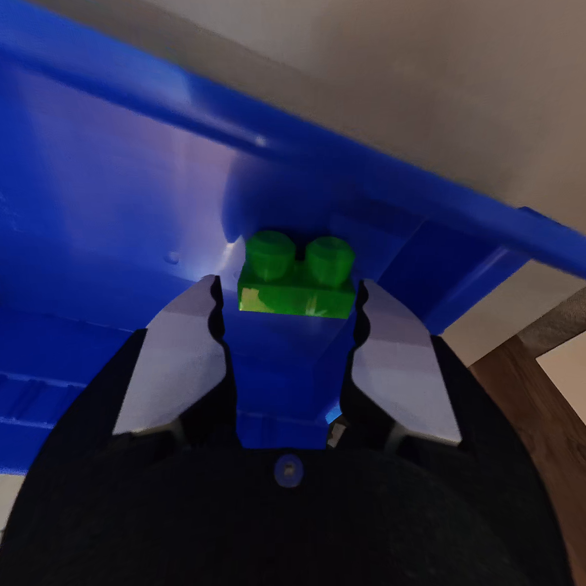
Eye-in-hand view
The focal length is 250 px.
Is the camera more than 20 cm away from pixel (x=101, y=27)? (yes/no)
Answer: no
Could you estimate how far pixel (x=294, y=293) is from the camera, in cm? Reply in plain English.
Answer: From where the picture was taken, pixel (x=294, y=293) is about 13.4 cm away.
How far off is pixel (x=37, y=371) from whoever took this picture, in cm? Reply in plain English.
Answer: From the lens, pixel (x=37, y=371) is about 17.4 cm away.
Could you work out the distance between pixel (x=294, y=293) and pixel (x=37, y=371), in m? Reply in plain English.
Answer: Pixel (x=294, y=293) and pixel (x=37, y=371) sit about 0.190 m from each other.
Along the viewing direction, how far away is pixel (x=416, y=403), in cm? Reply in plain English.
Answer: The camera sees pixel (x=416, y=403) at a depth of 6.6 cm.
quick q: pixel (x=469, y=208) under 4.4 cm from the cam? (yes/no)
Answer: no
